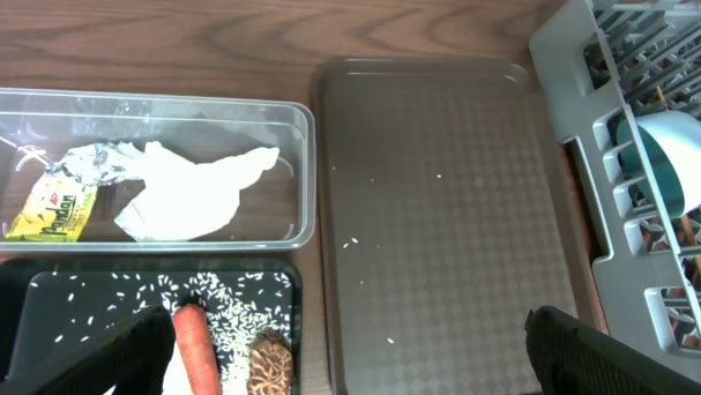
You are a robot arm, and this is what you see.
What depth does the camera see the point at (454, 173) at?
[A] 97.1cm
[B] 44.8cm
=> B
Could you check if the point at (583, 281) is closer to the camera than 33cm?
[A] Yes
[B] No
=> B
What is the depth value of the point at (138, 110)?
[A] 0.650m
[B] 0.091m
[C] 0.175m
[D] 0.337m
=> D
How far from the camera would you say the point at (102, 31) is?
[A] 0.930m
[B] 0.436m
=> B
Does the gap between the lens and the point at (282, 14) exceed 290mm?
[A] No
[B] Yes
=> B
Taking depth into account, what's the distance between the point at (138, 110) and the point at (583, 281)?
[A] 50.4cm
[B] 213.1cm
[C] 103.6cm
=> A
